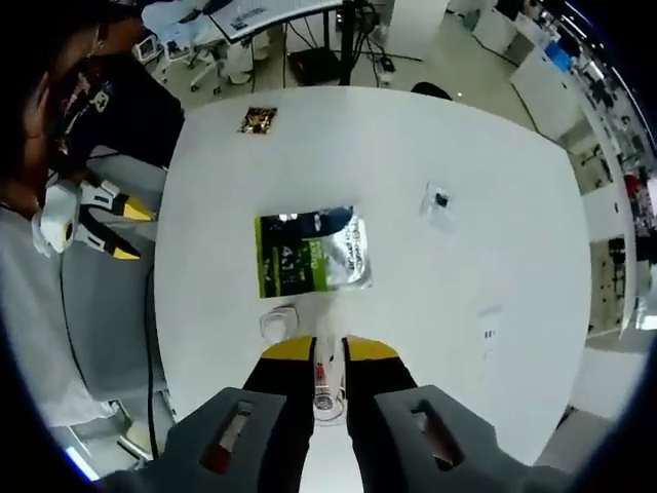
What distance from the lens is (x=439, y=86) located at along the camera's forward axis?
1239 mm

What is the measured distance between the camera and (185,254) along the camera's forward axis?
0.303m

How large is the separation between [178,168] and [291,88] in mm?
275

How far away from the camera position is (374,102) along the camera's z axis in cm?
34.6

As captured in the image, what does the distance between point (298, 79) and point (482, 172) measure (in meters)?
1.507

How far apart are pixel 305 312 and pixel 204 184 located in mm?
272

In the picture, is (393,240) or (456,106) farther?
(456,106)

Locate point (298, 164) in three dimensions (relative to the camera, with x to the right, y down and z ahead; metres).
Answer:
(-0.050, -0.122, 0.324)

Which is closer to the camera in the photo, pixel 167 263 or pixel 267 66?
pixel 167 263

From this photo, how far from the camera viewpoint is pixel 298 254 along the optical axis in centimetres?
30.0

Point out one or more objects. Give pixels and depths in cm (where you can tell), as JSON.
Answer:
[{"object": "slim white bottle", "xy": [324, 370]}, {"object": "white desk", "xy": [493, 185], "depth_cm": 32.1}, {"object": "small white jar", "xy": [277, 325]}]

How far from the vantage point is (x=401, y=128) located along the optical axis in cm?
33.6

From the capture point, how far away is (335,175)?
32.1 centimetres

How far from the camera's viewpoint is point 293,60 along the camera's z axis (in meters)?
1.228

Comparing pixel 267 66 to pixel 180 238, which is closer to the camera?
pixel 180 238

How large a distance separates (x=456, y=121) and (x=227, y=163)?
17.84 inches

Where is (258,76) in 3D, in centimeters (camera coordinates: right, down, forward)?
(-57.8, -133.1, 129.4)

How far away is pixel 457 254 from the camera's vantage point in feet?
0.988
